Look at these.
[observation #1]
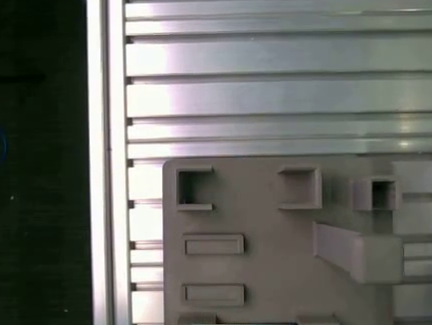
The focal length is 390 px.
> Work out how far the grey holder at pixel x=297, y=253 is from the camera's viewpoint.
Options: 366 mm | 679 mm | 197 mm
366 mm
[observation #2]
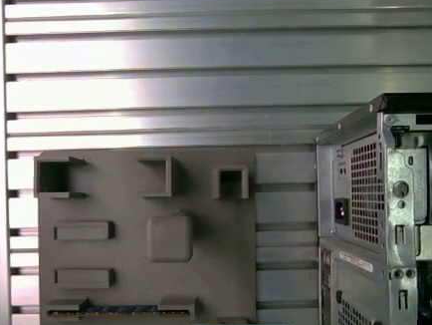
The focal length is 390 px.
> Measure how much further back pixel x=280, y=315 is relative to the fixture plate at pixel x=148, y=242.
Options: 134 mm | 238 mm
134 mm
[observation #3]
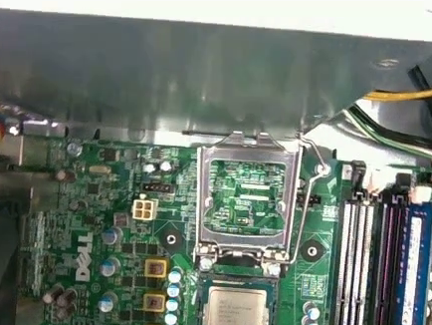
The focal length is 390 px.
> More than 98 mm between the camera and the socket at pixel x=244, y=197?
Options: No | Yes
Yes
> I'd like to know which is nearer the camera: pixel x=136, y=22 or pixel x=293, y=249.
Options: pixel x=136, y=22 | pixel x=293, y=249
pixel x=136, y=22
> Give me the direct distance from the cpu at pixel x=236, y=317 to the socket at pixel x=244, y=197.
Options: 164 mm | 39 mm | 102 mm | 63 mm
63 mm
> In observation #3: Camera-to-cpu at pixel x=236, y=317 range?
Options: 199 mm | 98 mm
199 mm
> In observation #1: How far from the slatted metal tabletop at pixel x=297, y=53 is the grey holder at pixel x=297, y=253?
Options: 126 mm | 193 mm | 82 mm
193 mm
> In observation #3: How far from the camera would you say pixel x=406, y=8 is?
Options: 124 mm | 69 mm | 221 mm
69 mm
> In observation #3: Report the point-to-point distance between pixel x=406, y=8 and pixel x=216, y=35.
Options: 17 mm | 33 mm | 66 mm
33 mm
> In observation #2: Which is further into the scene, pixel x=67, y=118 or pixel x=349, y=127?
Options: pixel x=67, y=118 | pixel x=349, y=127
pixel x=67, y=118
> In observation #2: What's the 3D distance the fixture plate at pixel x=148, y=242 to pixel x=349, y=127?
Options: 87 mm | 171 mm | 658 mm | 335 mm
171 mm
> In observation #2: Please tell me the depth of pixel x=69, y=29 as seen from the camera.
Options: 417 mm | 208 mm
417 mm
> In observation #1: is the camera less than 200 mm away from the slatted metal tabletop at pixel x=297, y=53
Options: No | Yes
No
